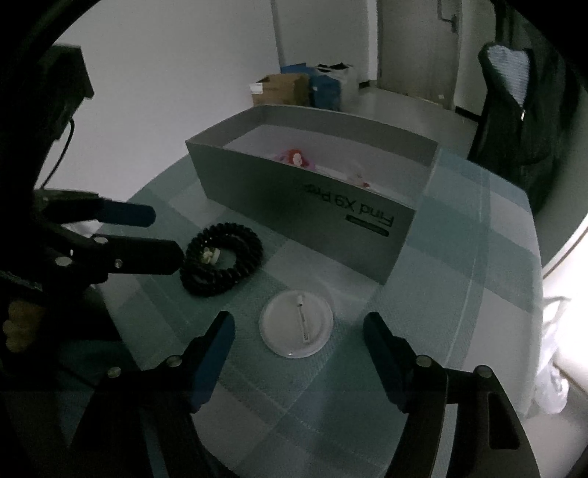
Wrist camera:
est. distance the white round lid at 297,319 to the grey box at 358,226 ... 6.1 cm.
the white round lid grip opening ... 4.0 cm.
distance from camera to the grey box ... 11.4 cm.
